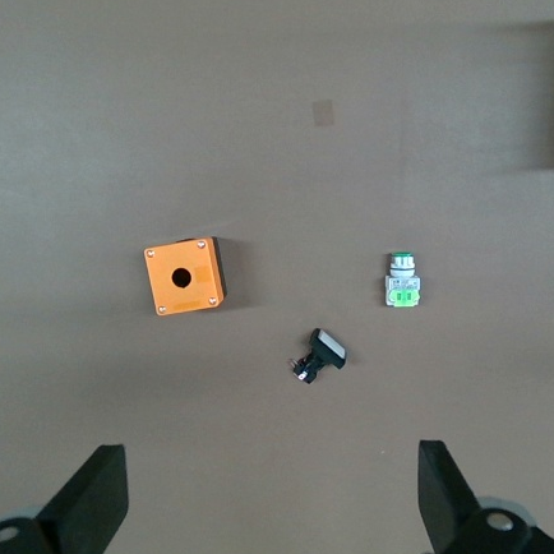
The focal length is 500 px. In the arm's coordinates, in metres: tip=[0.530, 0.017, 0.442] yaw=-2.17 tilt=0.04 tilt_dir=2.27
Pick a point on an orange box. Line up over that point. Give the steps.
Orange box: at (188, 281)
Where the gripper would land: (302, 271)
Error right in the picture: about -0.126 m
Error up in the picture: about -0.001 m
Picture right, in the arm's axes = (cos(yaw), sin(yaw)) = (cos(-2.17), sin(-2.17)) = (-0.564, -0.826)
Picture up, in the arm's axes = (-sin(yaw), cos(yaw)) = (0.826, -0.564)
Move = error right * picture right + error up * picture up = -0.126 * (-0.564, -0.826) + (-0.001) * (0.826, -0.564) = (0.070, 0.105) m
Goal = tip + move = (0.530, 0.017) + (0.070, 0.105) = (0.600, 0.122) m
Distance to move = sqrt(0.070^2 + 0.105^2) = 0.126 m
Lined up already (within 0.02 m)? 0.126 >= 0.02, so no
